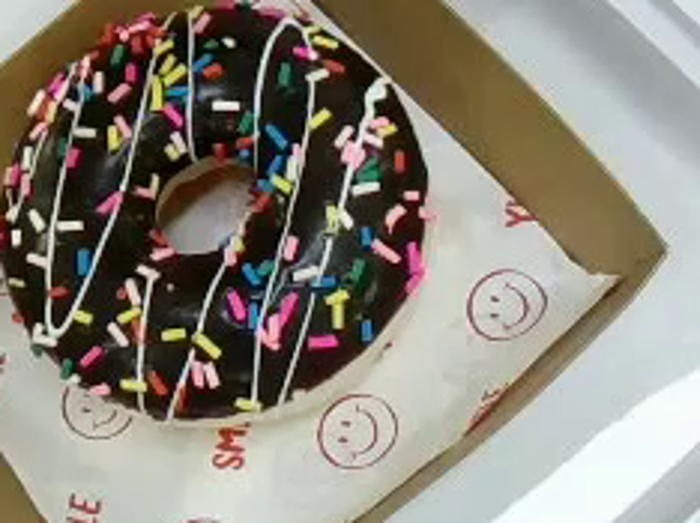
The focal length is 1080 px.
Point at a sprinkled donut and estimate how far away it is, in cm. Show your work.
Pixel: (222, 333)
Endpoints: (6, 272), (417, 151)
Span in pixels = √((417 - 6)² + (272 - 151)²) = 428 px
Real span ≈ 8.8 cm
Distance = focal length × real span / span in pixels = 1080 × 8.8 / 428 = 22.2 cm
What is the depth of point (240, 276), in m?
0.208
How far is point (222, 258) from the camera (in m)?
0.212
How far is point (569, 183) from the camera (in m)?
0.220
